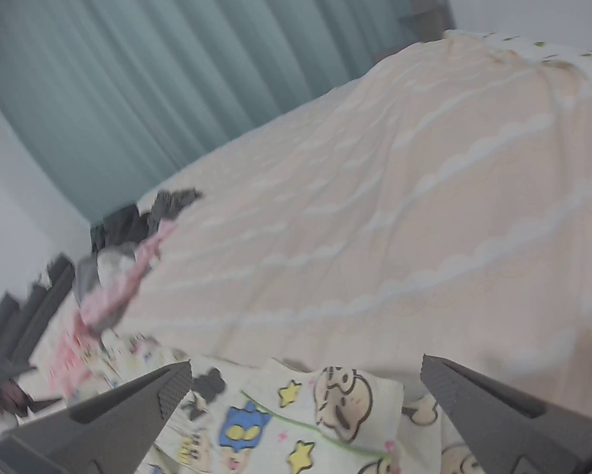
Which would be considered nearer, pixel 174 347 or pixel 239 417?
pixel 239 417

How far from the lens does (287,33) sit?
1.03 meters

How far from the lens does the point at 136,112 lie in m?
1.37

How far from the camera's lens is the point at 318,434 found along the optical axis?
115 mm

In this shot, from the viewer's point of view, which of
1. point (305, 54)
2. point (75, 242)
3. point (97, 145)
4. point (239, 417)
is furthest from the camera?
point (75, 242)

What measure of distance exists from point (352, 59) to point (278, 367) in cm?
144.9

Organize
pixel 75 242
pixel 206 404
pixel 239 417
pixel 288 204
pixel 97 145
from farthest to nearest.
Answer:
1. pixel 75 242
2. pixel 97 145
3. pixel 288 204
4. pixel 206 404
5. pixel 239 417

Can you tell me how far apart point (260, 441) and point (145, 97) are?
1.81 meters

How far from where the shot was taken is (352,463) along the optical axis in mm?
85

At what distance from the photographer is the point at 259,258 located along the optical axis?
0.34 meters

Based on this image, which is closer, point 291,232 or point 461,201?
point 461,201

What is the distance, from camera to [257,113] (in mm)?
1335

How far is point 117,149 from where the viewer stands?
156.2cm

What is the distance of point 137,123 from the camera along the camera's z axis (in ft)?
4.65

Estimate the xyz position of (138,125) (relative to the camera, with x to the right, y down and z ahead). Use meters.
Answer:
(-1.080, -0.767, 1.429)

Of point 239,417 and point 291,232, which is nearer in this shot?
point 239,417

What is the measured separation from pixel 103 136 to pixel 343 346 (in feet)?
7.08

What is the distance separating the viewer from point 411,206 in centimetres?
20.3

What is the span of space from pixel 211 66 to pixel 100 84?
2.777ft

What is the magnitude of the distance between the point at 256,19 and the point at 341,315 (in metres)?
1.42

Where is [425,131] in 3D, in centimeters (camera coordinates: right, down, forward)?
(13.0, -10.7, 21.9)

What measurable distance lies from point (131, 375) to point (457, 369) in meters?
0.37

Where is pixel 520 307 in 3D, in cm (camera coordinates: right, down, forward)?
(13.9, 4.3, 11.5)
